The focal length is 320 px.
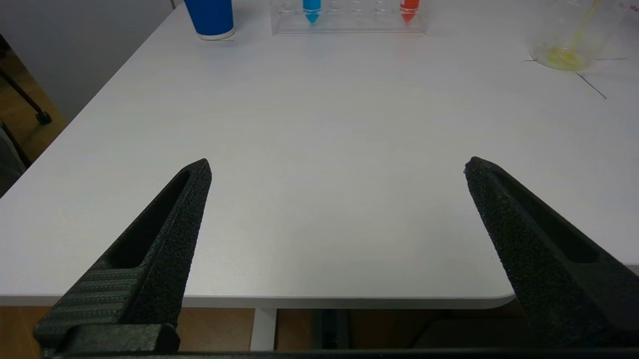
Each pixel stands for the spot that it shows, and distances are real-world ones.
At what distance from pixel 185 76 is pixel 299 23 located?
0.705 feet

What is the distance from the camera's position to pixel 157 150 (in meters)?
0.344

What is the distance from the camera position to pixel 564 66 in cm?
43.9

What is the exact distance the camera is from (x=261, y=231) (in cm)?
27.3

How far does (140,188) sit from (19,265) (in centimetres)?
10.5

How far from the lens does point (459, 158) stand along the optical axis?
325mm

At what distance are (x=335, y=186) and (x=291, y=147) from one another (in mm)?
71

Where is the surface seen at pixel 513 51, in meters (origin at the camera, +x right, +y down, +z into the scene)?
(0.283, -0.180, 0.456)

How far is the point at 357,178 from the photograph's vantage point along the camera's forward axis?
1.016 ft

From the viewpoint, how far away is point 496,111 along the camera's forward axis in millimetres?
377

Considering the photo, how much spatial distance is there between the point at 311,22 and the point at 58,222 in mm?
449

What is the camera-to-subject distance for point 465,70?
1.413 feet

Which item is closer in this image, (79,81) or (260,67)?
(260,67)

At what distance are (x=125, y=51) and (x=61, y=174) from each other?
576mm

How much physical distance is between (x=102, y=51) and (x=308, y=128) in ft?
2.310

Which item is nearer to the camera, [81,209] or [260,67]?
[81,209]

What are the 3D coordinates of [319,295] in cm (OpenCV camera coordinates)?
(0.3, 8.6, 23.4)

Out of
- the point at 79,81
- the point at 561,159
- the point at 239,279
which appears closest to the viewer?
the point at 239,279

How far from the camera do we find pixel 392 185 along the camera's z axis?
11.97 inches

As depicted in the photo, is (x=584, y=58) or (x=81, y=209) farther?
(x=584, y=58)

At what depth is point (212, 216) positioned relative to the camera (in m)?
0.284

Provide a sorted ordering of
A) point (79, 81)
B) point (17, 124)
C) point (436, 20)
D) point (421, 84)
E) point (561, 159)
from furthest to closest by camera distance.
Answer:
point (17, 124)
point (79, 81)
point (436, 20)
point (421, 84)
point (561, 159)

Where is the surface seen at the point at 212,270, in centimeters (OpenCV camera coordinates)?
(-8.1, 7.3, 25.0)
